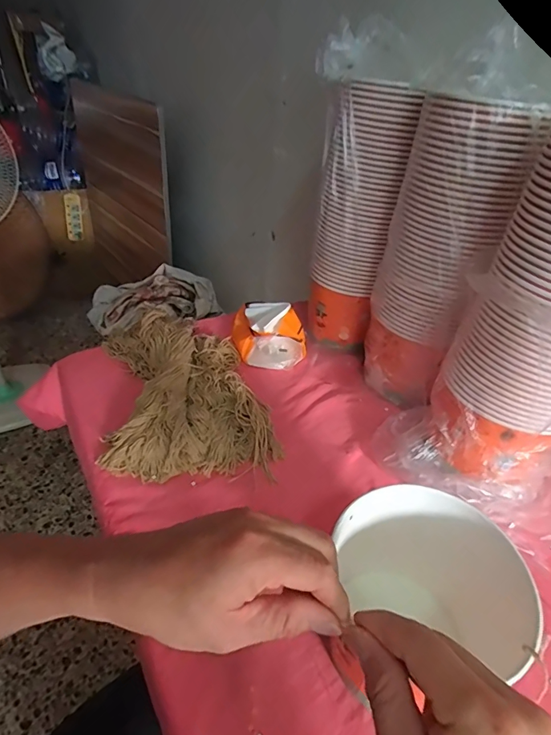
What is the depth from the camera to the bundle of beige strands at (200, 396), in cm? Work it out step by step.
Edge pixels: (99, 455), (281, 455)
Real size across the view ≈ 28.3 cm
Size in the image = 281 - 99 = 182 px
Focal length ≈ 420 px
Depth = focal length · real size / size in the image = 420 · 28.3 / 182 = 65.3 cm
